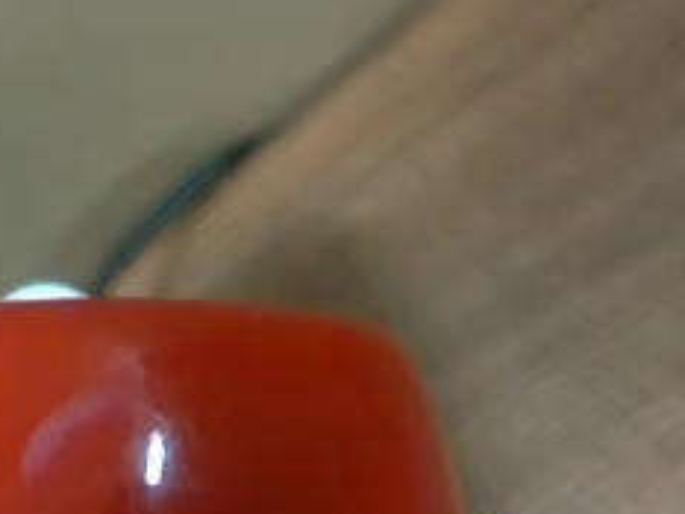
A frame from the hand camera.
Operator: Which one's nearer, the point at <418, 189> or the point at <69, 371>?
[a] the point at <418, 189>
[b] the point at <69, 371>
Robot: b
Operator: Give me the depth of the point at <60, 110>.
[a] 0.271 m
[b] 0.625 m
[c] 0.411 m
[d] 0.179 m
Robot: a
Operator: How far is the point at <16, 377> from me, looking through this camera?
[a] 0.102 m
[b] 0.072 m
Robot: b
Operator: depth of the point at <654, 24>
[a] 0.293 m
[b] 0.534 m
[c] 0.972 m
[d] 0.161 m
Robot: a
Operator: camera to the point at <495, 330> distance pls
[a] 0.457 m
[b] 0.288 m
[c] 1.146 m
[d] 0.723 m
Robot: b
Operator: From the viewpoint of this shot, is the point at <269, 42> under 0.6 m away?
[a] No
[b] Yes
Robot: b
Operator: What's the straight distance from the point at <69, 371> over to the point at <269, 42>?
[a] 0.240 m
[b] 0.523 m
Robot: a
Operator: How far are the point at <654, 24> and the point at <16, 377> from each other?
[a] 0.259 m
[b] 0.171 m
Robot: a
